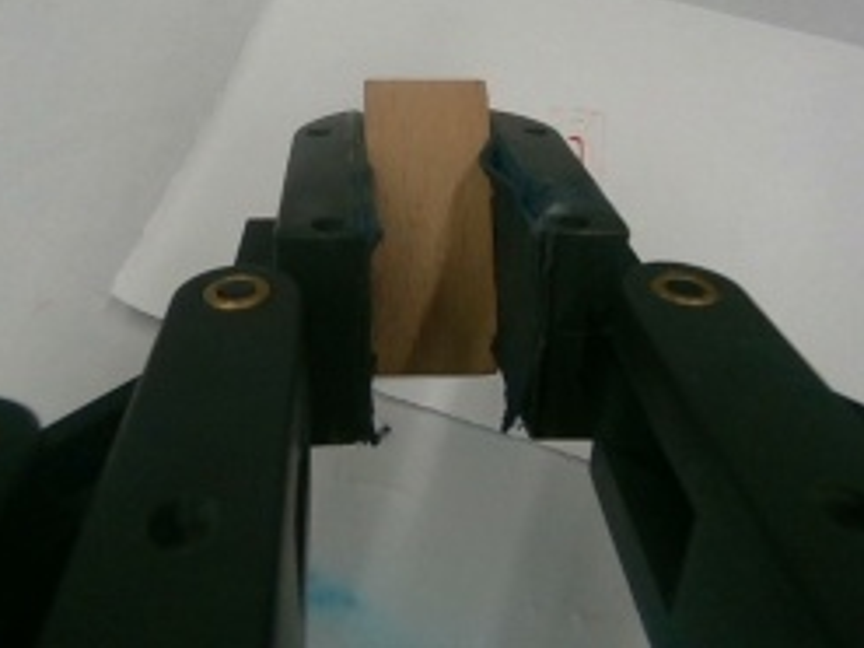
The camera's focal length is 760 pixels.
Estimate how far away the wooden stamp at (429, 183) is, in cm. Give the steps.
Actual span: about 3.9 cm
Edges: (427, 80), (434, 371)
Apparent span = sqrt((434 - 427)^2 + (371 - 80)^2) = 291 px
Distance from the camera = focal length * actual span / apparent span = 760 * 3.9 / 291 = 10.2 cm
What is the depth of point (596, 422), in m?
0.09
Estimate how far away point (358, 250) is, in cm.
8.1
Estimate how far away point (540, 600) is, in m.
0.13
